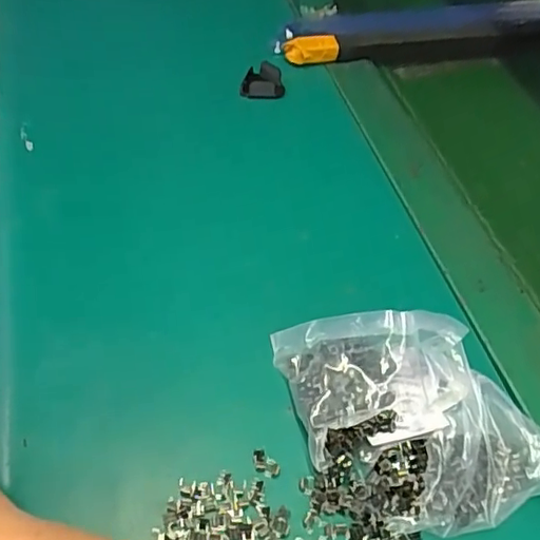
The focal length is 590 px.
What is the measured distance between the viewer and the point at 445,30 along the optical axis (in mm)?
594

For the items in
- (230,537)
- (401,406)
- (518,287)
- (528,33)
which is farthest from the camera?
(528,33)

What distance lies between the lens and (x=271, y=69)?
0.536 metres

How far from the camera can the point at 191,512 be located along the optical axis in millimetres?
306

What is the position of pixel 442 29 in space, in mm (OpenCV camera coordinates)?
(174, -244, 593)

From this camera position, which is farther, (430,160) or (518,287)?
(430,160)

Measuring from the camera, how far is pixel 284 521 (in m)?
0.310

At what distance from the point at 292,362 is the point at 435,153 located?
9.56 inches

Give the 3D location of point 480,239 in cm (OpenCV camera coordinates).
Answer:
(16.0, -2.3, 45.2)

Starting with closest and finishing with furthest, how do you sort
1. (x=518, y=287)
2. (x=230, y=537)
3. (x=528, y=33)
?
(x=230, y=537) → (x=518, y=287) → (x=528, y=33)

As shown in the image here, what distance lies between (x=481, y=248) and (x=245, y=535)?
27.0 centimetres

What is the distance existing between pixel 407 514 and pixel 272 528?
2.76 inches

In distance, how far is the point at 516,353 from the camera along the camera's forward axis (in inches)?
15.40

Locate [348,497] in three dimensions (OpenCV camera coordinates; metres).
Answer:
(0.042, 0.120, 0.316)

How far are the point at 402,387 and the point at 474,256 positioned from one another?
14.5 cm

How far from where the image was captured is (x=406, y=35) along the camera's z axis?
580 mm

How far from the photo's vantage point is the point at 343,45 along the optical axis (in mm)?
566

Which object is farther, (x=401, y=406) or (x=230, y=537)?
(x=401, y=406)

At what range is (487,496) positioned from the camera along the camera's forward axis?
310 mm

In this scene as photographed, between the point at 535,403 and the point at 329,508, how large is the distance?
0.153m

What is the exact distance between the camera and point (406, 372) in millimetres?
358
